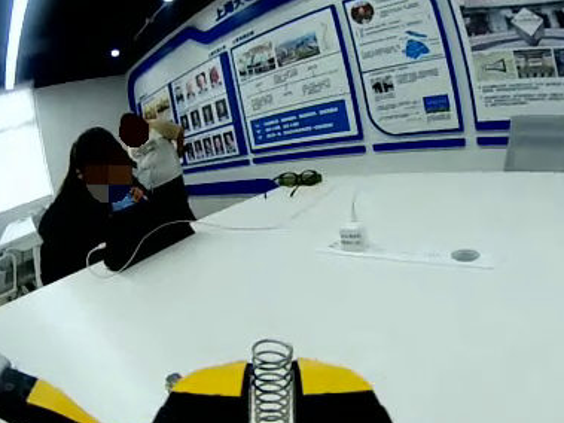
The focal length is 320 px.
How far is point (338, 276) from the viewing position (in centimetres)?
40.3

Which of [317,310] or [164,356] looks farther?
[317,310]

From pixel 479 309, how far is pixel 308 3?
2554 millimetres

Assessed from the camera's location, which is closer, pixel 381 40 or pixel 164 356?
pixel 164 356

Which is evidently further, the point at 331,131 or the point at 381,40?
the point at 331,131

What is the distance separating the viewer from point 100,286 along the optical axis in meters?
0.50

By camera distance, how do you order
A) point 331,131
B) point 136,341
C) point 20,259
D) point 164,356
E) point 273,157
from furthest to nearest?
1. point 273,157
2. point 331,131
3. point 20,259
4. point 136,341
5. point 164,356

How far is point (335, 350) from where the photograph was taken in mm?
261

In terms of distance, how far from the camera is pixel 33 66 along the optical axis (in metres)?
3.11

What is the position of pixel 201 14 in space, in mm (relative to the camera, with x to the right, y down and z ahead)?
(-863, -2160, 2851)

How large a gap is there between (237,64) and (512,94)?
2.40 meters

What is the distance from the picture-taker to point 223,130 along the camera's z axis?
3.21m

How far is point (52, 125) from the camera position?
350.9cm

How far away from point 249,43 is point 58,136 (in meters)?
3.11

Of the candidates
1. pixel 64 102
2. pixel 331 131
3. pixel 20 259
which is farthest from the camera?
pixel 64 102

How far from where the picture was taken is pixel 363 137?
7.439 ft

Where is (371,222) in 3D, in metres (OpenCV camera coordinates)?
(0.170, 0.021, 0.580)

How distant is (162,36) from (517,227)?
13.825 ft

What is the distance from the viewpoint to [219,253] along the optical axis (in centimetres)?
56.9

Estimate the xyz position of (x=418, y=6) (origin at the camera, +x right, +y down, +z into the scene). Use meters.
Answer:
(0.924, -1.365, 1.618)

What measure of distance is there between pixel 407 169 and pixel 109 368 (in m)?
2.21

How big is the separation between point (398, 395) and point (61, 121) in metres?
4.97

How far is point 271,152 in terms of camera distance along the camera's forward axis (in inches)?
114.75
